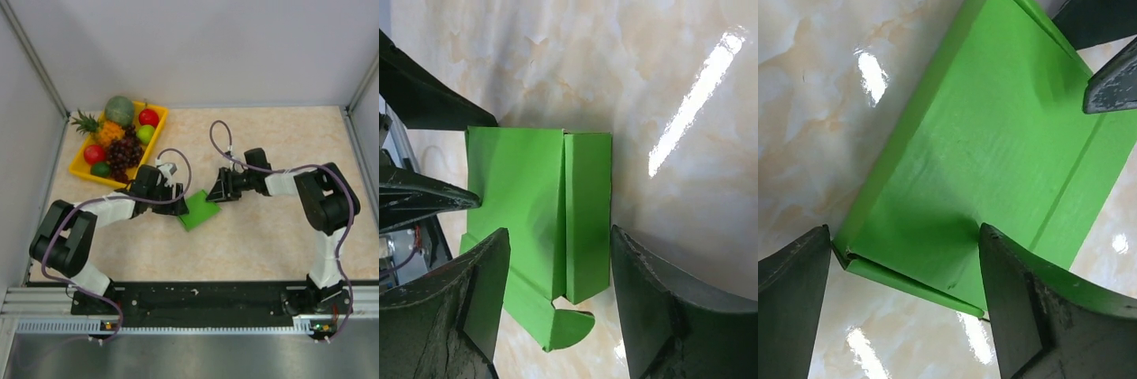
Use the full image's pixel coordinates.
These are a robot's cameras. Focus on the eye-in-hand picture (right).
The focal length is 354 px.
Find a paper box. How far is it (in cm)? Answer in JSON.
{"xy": [995, 153], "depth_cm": 14.7}
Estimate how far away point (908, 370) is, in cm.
19.2
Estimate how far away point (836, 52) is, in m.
0.138
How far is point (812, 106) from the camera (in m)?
0.139
